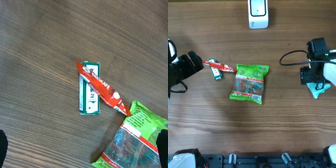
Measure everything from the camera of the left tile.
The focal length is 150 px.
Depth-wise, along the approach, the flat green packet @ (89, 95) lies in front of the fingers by 6.5 inches.
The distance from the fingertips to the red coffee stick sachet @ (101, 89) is 7.4 inches.
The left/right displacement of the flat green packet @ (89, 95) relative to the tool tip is 0.5 inches right.
